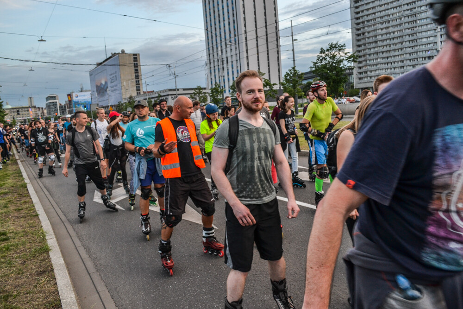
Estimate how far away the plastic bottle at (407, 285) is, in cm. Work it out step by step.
Edge pixels: (396, 275), (421, 297)
Actual size: about 10.2 cm
Apparent size = sqrt((421 - 396)^2 + (297 - 275)^2) = 33 px
Focal length: about 360 px
Distance from the camera = focal length * actual size / apparent size = 360 * 10.2 / 33 = 111.3 cm
